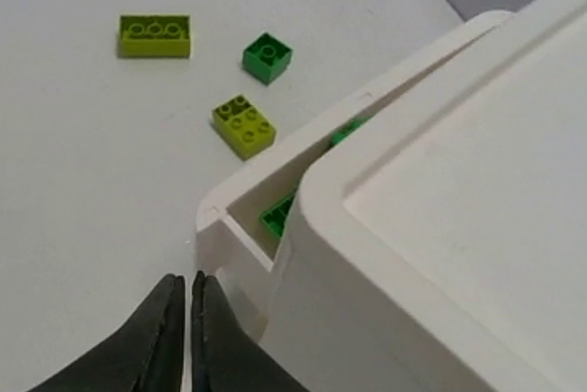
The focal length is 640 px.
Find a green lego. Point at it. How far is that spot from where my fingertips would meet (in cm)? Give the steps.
Where the fingertips would meet: pixel (189, 291), depth ≈ 14.9 cm
Green lego: pixel (145, 36), depth ≈ 57.6 cm
Forward = object depth - fingertip depth = 57.6 - 14.9 = 42.7 cm
Right of the fingertips ≈ -5.8 cm
Down from the fingertips ≈ -18.0 cm
Straight-line distance = sqrt(forward^2 + right^2 + down^2) = sqrt(42.7^2 + (-5.8)^2 + (-18.0)^2) = 46.7 cm
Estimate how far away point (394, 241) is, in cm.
23.3
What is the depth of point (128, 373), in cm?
8.9
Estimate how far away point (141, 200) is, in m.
0.513
